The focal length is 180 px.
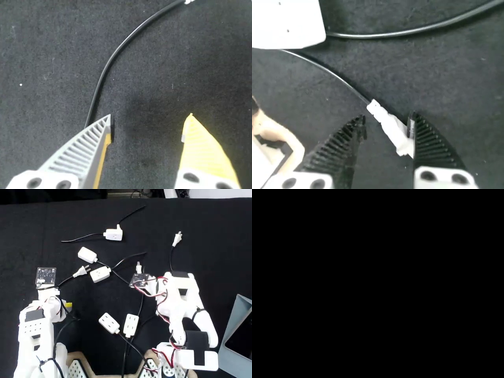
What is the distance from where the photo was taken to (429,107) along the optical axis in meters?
0.128

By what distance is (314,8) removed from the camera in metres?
0.096

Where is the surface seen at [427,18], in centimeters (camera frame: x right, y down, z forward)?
(2.9, -4.1, 10.1)

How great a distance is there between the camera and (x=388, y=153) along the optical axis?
0.155 m

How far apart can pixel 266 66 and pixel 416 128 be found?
0.110m

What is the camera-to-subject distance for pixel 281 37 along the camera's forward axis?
99mm

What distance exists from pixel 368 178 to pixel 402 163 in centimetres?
3.9

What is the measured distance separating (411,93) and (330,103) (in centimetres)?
6.1

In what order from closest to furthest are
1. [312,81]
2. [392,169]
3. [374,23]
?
[374,23] < [312,81] < [392,169]

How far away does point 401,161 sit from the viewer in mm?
158

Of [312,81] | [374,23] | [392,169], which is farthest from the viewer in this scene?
[392,169]

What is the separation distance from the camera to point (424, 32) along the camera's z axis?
105 millimetres

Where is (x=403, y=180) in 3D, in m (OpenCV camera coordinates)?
(0.026, 0.084, 0.169)

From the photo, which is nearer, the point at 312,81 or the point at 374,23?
the point at 374,23

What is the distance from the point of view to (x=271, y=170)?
0.152 m

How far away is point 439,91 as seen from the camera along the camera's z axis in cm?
12.2

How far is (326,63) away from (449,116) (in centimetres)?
9.4

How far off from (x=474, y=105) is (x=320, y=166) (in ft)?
0.346

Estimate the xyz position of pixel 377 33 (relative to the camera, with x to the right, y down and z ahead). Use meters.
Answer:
(0.001, -0.035, 0.108)

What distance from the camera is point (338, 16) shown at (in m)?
0.105

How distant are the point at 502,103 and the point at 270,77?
0.163 metres

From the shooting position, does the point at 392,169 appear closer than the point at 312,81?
No
